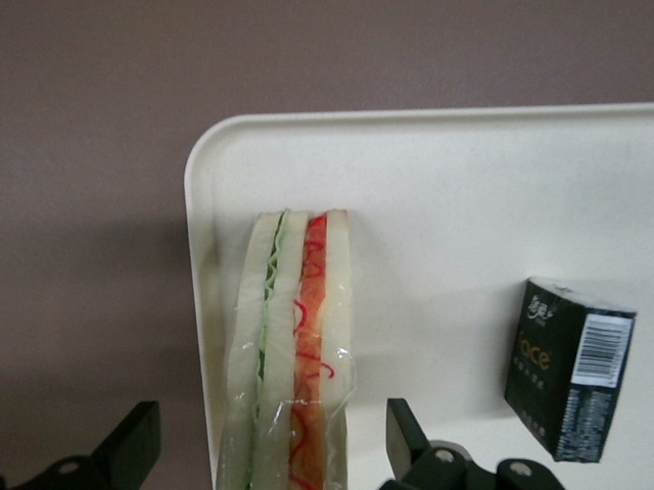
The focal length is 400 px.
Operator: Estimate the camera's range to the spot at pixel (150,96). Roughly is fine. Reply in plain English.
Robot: The spot at pixel (150,96) sits about 8 in away.
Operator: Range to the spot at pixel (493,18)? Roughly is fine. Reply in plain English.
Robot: The depth is 8 in.
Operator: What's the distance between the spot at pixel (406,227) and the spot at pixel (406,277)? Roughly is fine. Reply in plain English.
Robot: Best guess: 1 in.
